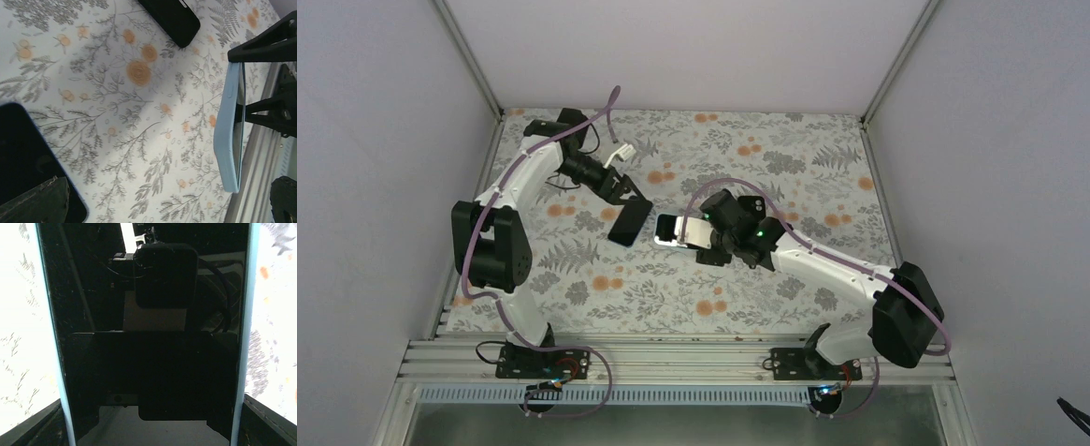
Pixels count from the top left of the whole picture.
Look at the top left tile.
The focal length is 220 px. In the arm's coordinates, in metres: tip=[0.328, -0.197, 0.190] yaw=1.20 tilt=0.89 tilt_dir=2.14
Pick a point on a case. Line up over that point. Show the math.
Case: pixel (229, 137)
Spot straight below the gripper: (73, 174)
Gap right in the picture ≈ 0.065 m
Gap up in the picture ≈ 0.029 m
Picture right, in the arm's axes = (cos(yaw), sin(yaw)) = (cos(1.20), sin(1.20)) = (0.362, 0.932)
Picture up, in the arm's axes = (-sin(yaw), cos(yaw)) = (-0.932, 0.362)
Move = gap right × picture right + gap up × picture up = 0.065 × (0.362, 0.932) + 0.029 × (-0.932, 0.362) = (-0.003, 0.071) m
Goal = tip + move = (0.328, -0.197) + (-0.003, 0.071) = (0.325, -0.126) m
Length of the move = √((-0.003)² + 0.071²) = 0.071 m
Already lined up (within 0.02 m)? 0.071 ≥ 0.02, so no
